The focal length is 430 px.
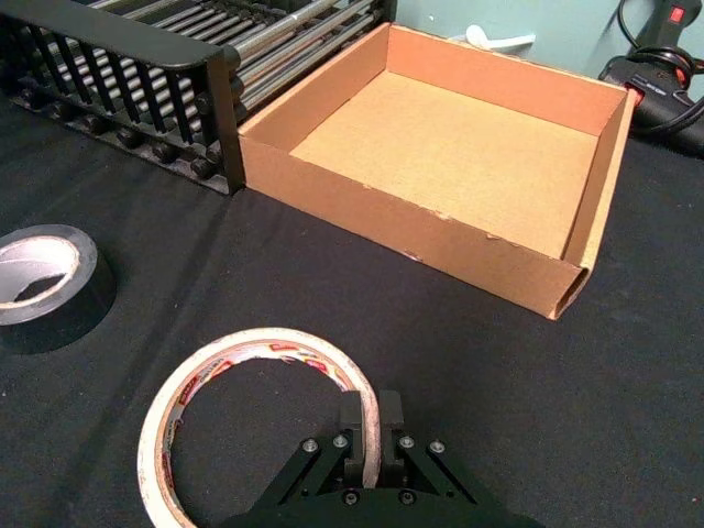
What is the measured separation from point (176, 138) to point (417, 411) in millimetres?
221

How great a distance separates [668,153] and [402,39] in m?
0.228

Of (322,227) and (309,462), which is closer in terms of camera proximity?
(309,462)

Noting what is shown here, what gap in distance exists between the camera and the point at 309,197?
25.2 centimetres

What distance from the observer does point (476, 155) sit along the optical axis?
1.013 ft

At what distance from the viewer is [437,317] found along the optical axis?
8.59 inches

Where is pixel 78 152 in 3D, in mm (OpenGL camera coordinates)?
(-189, 81, -294)

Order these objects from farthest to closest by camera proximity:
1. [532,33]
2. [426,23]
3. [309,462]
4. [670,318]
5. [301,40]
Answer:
[426,23], [532,33], [301,40], [670,318], [309,462]

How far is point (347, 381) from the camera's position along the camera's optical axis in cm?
18.5

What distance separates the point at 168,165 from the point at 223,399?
0.171 meters

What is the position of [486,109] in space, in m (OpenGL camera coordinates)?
(0.108, 0.132, -0.353)

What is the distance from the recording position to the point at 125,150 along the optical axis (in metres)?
0.291

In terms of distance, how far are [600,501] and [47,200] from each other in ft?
1.069

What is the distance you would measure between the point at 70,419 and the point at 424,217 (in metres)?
0.180

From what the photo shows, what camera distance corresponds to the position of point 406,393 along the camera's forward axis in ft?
0.628

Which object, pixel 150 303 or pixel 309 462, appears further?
pixel 150 303

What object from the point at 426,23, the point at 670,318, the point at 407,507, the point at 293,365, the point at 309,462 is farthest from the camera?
the point at 426,23

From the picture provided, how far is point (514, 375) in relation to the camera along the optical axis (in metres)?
0.199

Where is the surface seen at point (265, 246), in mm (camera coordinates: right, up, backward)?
(-50, 13, -244)

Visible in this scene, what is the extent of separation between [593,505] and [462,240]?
4.83 inches

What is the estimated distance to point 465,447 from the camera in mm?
177

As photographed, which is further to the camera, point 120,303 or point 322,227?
point 322,227

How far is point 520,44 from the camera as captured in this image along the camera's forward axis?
1.367ft
